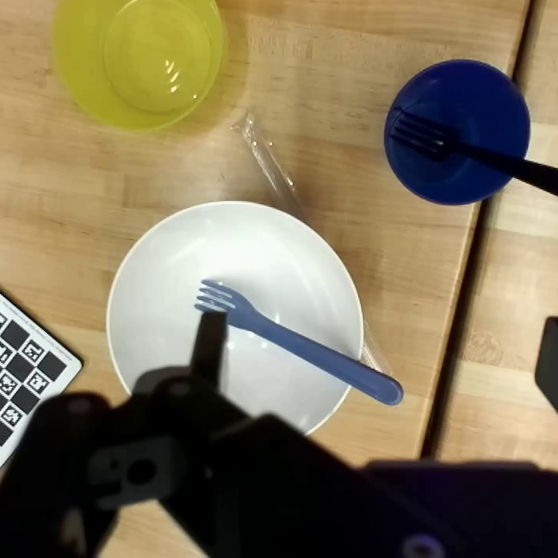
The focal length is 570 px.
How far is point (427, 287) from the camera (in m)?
0.439
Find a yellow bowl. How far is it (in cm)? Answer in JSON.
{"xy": [139, 47], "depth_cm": 42.7}
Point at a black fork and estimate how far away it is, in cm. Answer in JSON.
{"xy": [421, 134], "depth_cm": 40.7}
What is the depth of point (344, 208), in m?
0.435
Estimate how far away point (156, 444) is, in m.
0.112
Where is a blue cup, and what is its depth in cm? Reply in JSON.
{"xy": [459, 94], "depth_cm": 37.4}
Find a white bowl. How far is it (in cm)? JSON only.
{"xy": [235, 242], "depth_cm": 42.2}
